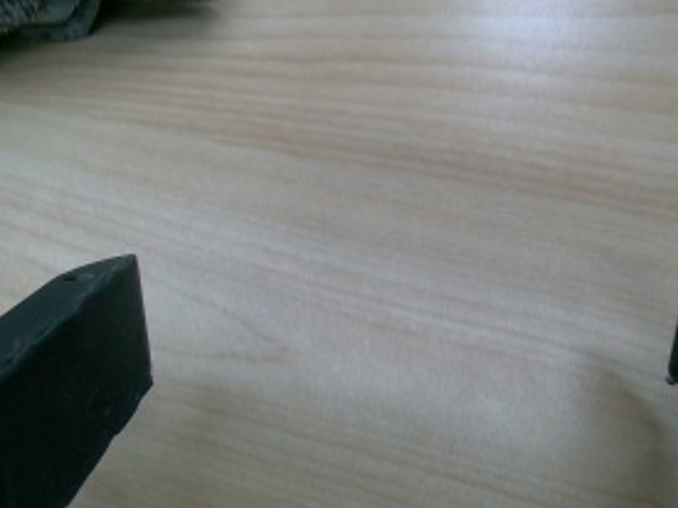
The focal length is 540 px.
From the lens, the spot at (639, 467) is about 10 cm away.
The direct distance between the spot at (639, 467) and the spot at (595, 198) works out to 6 cm.
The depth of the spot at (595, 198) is 12 cm.
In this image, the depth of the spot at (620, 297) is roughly 11 cm.
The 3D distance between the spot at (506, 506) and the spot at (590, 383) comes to 3 cm.
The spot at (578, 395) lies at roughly 10 cm from the camera.
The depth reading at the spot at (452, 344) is 11 cm.
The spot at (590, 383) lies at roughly 10 cm from the camera.
